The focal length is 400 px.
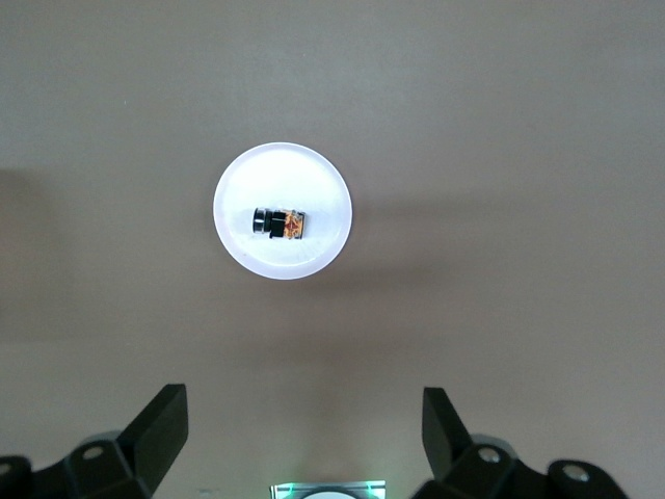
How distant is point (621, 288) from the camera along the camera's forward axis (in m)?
0.57

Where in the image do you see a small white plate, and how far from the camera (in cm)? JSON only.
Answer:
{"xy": [307, 176], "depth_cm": 52.9}

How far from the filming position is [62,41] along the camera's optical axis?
498 mm

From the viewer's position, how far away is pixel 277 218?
0.52 meters

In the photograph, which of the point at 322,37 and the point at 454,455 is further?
the point at 322,37

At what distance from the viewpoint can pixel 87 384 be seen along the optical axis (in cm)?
63.3

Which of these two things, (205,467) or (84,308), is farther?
(205,467)

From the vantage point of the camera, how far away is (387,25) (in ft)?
1.59

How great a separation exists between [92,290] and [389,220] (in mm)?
444

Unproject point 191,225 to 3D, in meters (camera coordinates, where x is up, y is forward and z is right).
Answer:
(0.036, 0.560, -0.200)

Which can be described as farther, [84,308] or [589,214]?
[84,308]

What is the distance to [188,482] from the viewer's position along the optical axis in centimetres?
67.9

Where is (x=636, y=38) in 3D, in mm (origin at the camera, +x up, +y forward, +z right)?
(257, 483, 365)

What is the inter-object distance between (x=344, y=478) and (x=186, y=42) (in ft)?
2.27

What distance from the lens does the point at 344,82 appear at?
50.5 centimetres

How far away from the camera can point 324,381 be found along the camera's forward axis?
62.0 cm

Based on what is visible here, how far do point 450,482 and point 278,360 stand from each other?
54.3 cm

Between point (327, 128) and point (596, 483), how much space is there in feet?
1.59

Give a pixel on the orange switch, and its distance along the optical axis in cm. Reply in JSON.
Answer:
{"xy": [278, 222], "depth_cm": 52.4}
